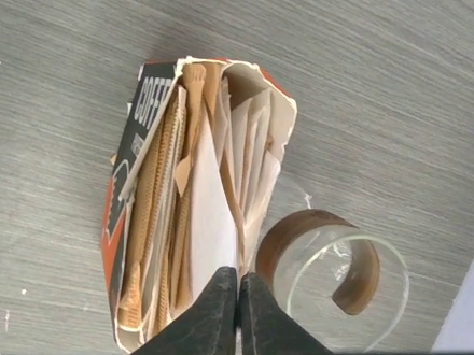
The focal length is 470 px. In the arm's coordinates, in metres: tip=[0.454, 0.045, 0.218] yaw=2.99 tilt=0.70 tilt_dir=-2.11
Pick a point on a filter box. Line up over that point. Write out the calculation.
Filter box: pixel (162, 215)
Going straight down, the gripper lands at: (200, 235)
Gap right in the image ≈ -0.014 m
Gap up in the image ≈ 0.006 m
Image right, in the arm's axes = (cos(yaw), sin(yaw)) = (cos(2.99), sin(2.99)) = (-0.989, 0.151)
Image up, in the arm's axes = (-sin(yaw), cos(yaw)) = (-0.151, -0.989)
Move = gap right × image right + gap up × image up = -0.014 × (-0.989, 0.151) + 0.006 × (-0.151, -0.989) = (0.013, -0.008) m
New position = tip + move = (0.454, 0.045) + (0.013, -0.008) = (0.467, 0.037) m
Length of the move = √(0.013² + (-0.008)²) = 0.015 m
Lined up to begin with (within 0.02 m)? 0.015 < 0.02, so yes
